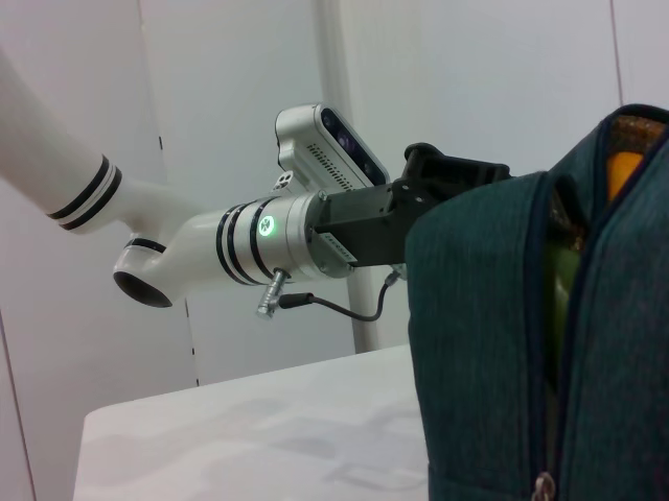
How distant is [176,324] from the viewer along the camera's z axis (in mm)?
1510

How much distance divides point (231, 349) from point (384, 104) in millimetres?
694

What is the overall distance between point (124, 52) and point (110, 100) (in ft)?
0.366

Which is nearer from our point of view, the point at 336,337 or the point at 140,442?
the point at 140,442

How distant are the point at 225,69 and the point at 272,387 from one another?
0.942 metres

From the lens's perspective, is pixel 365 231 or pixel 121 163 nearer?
pixel 365 231

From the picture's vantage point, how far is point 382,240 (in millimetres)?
391

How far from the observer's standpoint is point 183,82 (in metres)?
1.439

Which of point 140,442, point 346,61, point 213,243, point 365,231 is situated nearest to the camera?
point 365,231

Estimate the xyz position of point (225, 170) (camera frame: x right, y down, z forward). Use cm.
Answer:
(-26.9, -19.1, 146.3)

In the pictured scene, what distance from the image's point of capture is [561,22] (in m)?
0.729

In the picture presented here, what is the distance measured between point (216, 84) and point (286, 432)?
1.056m

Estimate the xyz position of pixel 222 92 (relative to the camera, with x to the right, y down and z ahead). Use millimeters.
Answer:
(-272, -366, 1443)

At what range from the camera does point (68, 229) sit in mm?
486

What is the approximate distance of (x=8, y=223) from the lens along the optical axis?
1.400 meters

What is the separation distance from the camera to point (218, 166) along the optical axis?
1462 mm

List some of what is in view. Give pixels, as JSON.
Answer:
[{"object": "bag", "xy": [492, 344]}, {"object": "cucumber", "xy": [564, 299]}, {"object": "pear", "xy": [626, 167]}]

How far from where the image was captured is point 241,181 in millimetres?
1467
